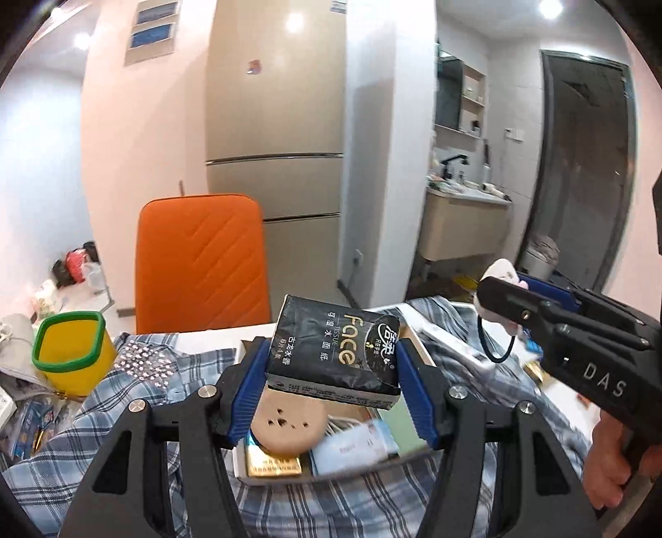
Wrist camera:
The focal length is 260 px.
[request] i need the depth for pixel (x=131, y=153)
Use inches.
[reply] ~37.8 in
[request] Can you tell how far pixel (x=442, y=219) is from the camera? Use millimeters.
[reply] ~1277 mm
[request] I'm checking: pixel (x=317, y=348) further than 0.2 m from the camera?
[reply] no
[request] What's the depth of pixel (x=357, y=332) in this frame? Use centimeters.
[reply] ~11.4 cm
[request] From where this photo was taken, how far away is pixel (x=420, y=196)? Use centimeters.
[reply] ~118.4 cm
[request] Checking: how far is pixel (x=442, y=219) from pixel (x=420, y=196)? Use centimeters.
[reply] ~21.1 cm
